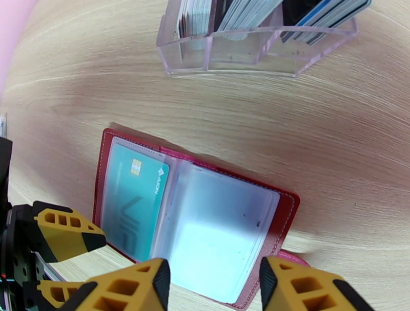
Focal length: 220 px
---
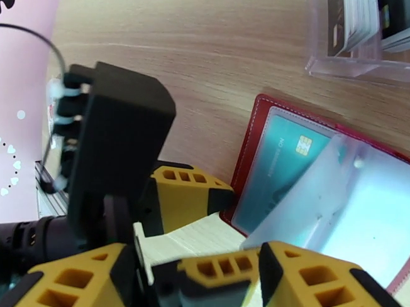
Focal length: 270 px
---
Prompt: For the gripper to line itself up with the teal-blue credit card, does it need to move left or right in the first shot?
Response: left

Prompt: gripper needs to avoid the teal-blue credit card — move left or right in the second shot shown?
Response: left

